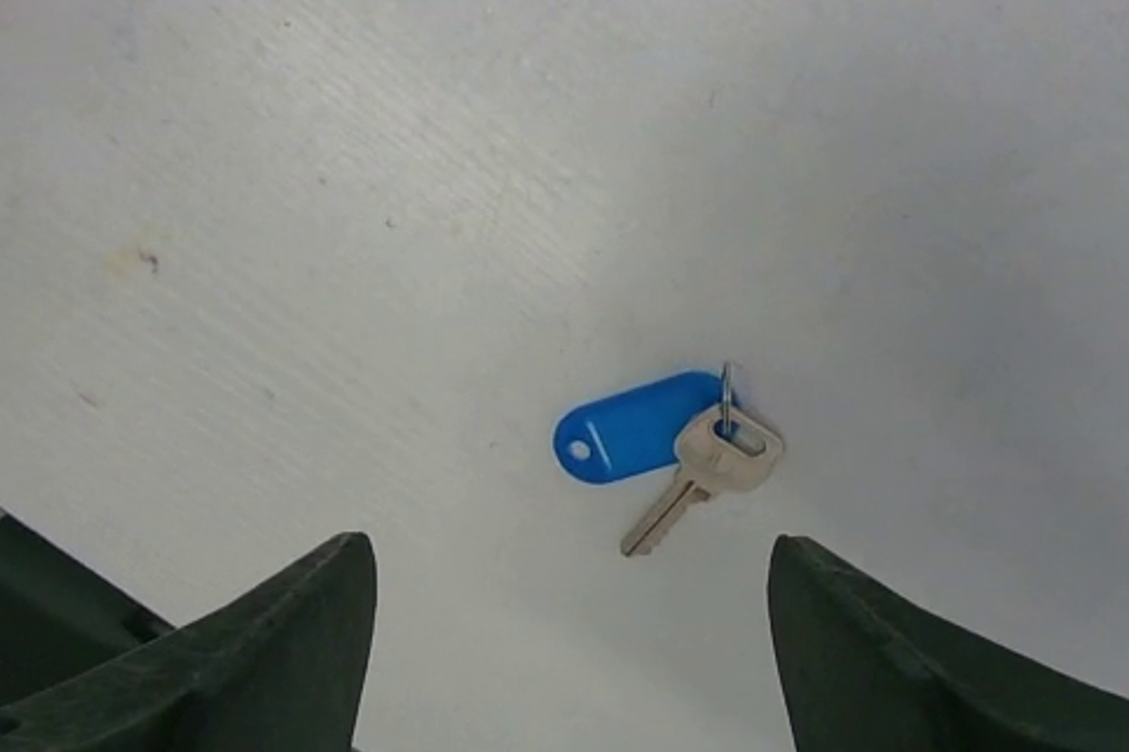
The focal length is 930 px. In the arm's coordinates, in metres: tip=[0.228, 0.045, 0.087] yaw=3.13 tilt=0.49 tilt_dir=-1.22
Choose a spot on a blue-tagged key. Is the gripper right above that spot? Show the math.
Blue-tagged key: pixel (621, 436)
Where the gripper would land: (641, 370)
Gap right in the image ≈ -0.005 m
Gap up in the image ≈ -0.018 m
Image right, in the arm's axes = (cos(yaw), sin(yaw)) = (cos(3.13), sin(3.13)) = (-1.000, 0.012)
Image up, in the arm's axes = (-sin(yaw), cos(yaw)) = (-0.012, -1.000)
Move = gap right × image right + gap up × image up = -0.005 × (-1.000, 0.012) + (-0.018) × (-0.012, -1.000) = (0.005, 0.018) m
Goal = tip + move = (0.228, 0.045) + (0.005, 0.018) = (0.233, 0.063) m
Length of the move = √(0.005² + 0.018²) = 0.019 m
Lined up (within 0.02 m)? 0.019 < 0.02, so yes
